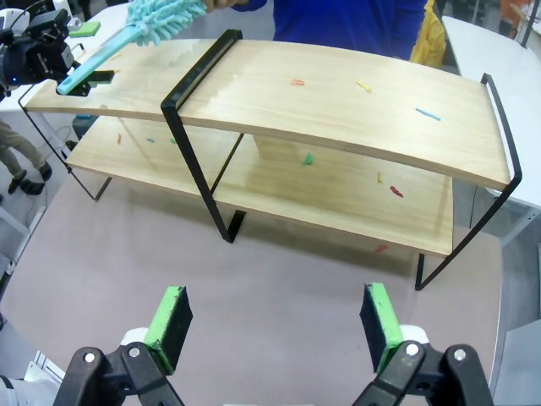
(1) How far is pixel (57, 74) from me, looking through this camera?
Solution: Approx. 12.4 in
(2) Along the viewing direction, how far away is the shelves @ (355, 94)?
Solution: Approx. 13.4 in
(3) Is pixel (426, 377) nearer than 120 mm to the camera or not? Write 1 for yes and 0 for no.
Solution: 1
